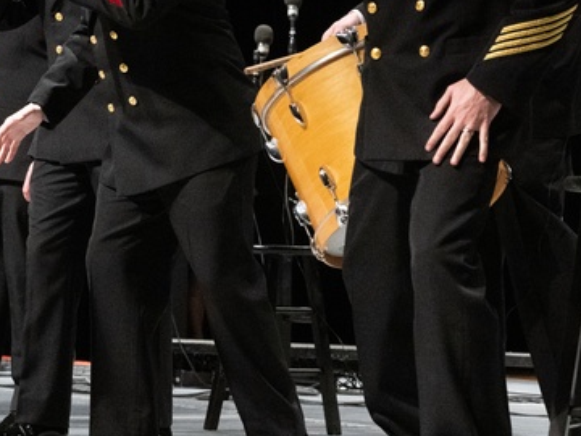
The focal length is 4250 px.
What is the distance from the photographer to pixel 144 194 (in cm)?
968

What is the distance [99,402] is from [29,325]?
798mm

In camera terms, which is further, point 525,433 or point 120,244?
point 525,433

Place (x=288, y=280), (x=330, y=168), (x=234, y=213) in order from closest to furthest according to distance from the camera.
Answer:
(x=234, y=213)
(x=330, y=168)
(x=288, y=280)

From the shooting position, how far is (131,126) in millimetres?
9565

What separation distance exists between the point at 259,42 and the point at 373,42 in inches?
308

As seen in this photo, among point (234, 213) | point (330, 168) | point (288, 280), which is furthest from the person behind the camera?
point (288, 280)

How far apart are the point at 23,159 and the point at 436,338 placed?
13.6ft

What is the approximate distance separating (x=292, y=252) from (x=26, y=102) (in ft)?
5.72

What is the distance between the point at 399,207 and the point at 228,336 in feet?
5.77

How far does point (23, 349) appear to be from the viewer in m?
10.7

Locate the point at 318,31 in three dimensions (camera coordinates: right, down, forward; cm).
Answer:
(13, -88, 2004)

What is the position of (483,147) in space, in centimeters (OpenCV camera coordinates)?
(33, -12, 734)

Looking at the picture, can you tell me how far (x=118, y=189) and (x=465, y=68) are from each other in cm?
225

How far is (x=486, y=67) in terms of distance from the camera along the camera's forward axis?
733cm

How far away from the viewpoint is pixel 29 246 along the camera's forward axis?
35.1 feet

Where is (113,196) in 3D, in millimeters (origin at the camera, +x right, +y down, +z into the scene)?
(-406, -50, 9762)

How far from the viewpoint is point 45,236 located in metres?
10.6

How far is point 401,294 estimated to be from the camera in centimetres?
781

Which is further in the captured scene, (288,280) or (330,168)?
(288,280)

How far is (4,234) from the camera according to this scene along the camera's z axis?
11596 mm

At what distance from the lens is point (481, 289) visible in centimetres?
743
